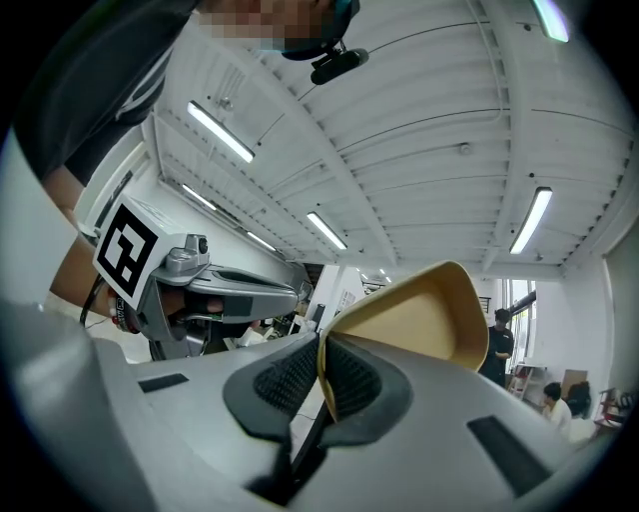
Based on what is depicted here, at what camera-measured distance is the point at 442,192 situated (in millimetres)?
1911

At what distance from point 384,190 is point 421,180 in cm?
62.6

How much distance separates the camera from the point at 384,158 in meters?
1.859

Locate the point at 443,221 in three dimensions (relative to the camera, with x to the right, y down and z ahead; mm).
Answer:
(2284, -656, 2385)

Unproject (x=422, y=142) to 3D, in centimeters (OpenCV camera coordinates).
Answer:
(125.9, -143.6, 143.7)

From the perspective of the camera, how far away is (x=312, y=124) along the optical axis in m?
1.707

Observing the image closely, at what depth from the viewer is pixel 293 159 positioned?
236.6cm

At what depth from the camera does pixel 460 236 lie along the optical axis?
8.135 feet

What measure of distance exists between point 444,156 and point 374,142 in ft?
3.145

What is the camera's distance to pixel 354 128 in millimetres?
1617

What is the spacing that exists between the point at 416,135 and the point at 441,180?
0.792 m

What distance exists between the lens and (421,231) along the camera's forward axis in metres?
2.858

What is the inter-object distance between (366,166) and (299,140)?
1.133 m

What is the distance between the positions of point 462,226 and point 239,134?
14.672 feet

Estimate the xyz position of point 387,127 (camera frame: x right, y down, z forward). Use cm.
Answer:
(80.2, -159.5, 145.6)

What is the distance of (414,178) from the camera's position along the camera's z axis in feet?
6.356

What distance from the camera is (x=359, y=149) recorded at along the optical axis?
187.2 cm
